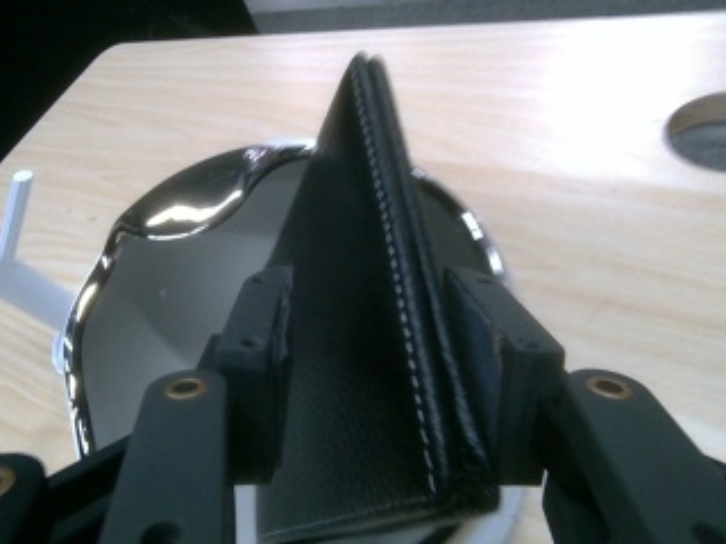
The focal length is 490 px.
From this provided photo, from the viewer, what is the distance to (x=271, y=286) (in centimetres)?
9.4

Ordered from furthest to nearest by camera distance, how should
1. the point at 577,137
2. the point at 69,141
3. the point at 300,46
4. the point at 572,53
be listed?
the point at 69,141 → the point at 300,46 → the point at 572,53 → the point at 577,137

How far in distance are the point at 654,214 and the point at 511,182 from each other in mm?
63

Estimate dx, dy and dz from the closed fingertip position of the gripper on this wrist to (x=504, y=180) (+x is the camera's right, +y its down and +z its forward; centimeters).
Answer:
(7.2, -5.3, 14.4)

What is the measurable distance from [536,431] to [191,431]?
0.161 ft

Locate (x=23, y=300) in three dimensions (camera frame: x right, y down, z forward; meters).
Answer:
(-0.165, 0.014, 0.225)

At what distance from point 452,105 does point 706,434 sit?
8.07 inches

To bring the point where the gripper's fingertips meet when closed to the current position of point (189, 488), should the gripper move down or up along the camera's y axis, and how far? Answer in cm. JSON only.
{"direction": "down", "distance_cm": 1.7}

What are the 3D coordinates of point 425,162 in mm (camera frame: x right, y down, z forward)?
(34, -61, 279)

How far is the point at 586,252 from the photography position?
0.730 ft

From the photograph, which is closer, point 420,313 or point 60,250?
point 420,313

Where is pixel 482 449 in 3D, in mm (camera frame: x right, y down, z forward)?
(18, 27, 76)

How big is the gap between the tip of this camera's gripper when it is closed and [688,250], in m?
0.166

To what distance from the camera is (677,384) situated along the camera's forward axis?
18.6 centimetres

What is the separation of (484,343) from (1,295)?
0.777 ft

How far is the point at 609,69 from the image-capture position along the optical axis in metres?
0.275

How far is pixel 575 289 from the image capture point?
0.215m

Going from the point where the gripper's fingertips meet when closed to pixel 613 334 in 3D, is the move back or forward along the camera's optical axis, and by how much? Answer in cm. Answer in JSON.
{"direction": "forward", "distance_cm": 8.9}

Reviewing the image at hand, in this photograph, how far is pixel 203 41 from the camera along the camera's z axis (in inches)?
17.20

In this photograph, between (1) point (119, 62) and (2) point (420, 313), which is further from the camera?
(1) point (119, 62)

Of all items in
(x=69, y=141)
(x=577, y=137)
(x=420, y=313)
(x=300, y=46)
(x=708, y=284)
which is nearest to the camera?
(x=420, y=313)

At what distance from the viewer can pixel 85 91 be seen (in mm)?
461

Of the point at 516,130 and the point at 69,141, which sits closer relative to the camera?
the point at 516,130

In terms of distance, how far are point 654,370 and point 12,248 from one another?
271 mm

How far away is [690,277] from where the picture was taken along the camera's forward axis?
0.205m

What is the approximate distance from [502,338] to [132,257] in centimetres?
11.2

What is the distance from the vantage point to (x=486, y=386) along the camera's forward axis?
7.8cm
